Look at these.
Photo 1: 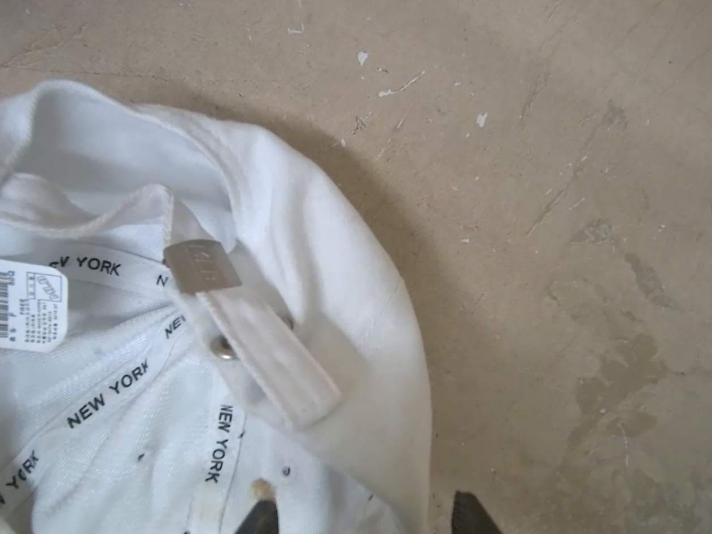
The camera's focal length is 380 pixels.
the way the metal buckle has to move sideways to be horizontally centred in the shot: right.
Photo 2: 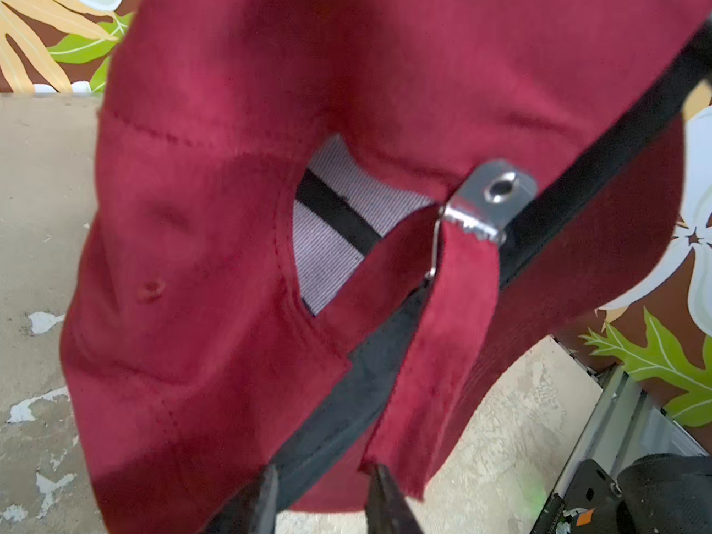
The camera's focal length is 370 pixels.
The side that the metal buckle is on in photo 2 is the right.
